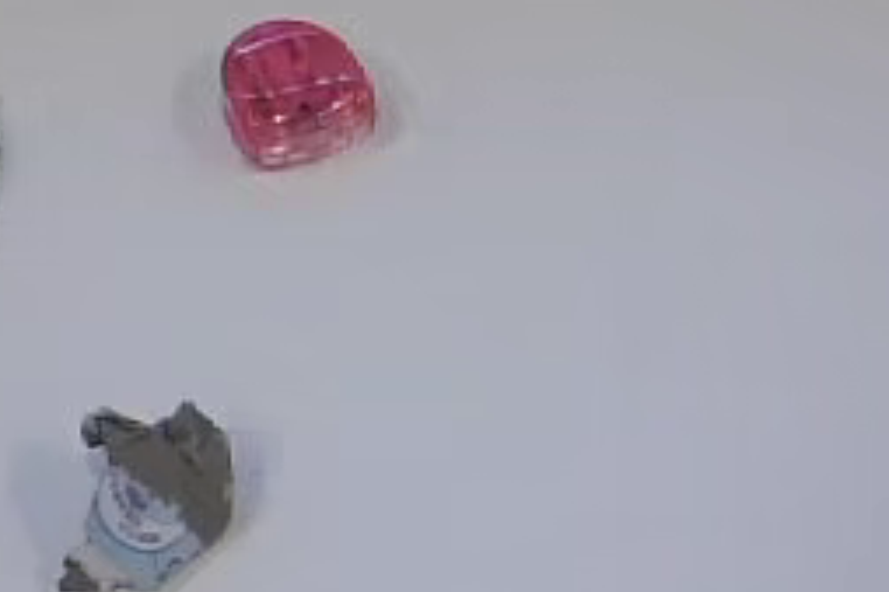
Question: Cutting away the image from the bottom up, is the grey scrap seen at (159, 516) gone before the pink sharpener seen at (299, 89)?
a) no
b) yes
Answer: b

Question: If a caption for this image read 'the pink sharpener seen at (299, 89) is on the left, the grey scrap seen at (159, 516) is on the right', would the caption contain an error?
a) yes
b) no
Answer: a

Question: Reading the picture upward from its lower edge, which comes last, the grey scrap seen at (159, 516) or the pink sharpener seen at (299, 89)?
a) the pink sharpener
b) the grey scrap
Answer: a

